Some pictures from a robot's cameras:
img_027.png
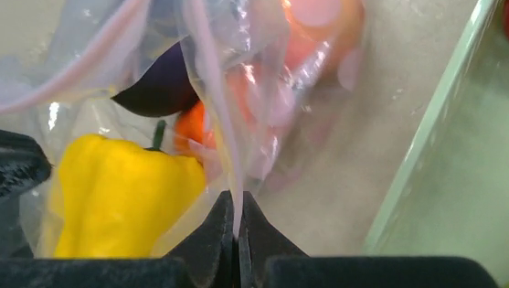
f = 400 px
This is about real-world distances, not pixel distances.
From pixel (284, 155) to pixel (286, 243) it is 191 millimeters.
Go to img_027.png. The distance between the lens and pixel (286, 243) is 94 millimeters.
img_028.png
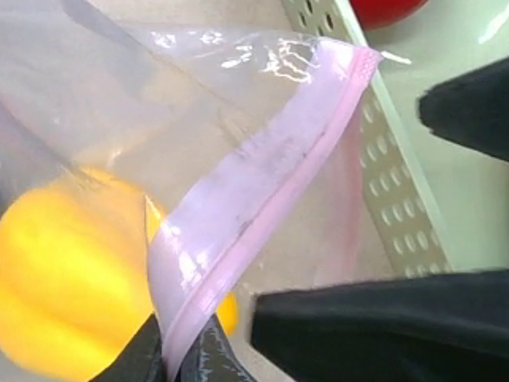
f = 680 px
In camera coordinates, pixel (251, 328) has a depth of 133 millimeters.
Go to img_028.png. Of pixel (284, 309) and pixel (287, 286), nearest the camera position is pixel (284, 309).
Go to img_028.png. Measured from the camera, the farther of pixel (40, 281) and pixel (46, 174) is pixel (46, 174).
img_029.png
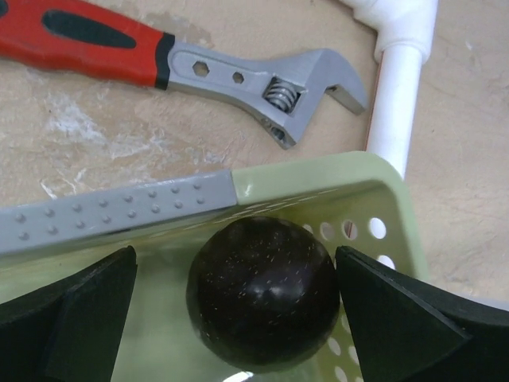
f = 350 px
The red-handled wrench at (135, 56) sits 164 millimeters from the camera.
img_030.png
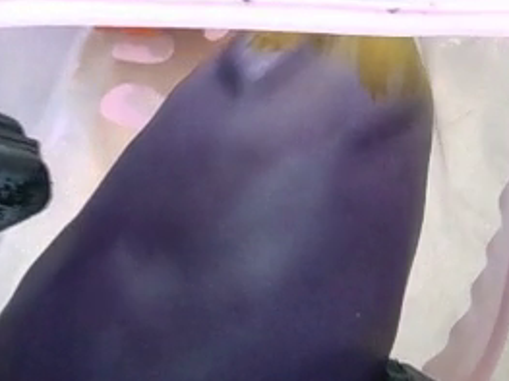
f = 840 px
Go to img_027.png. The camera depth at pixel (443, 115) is 207 millimeters.
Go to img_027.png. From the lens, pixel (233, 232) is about 103 millimeters away.
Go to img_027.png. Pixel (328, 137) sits 276 millimeters from the camera.
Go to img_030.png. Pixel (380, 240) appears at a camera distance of 137 millimeters.
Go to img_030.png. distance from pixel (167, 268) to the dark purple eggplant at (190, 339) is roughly 12 millimeters
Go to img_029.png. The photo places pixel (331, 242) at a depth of 157 millimeters.
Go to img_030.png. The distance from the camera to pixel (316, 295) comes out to 130 millimeters.
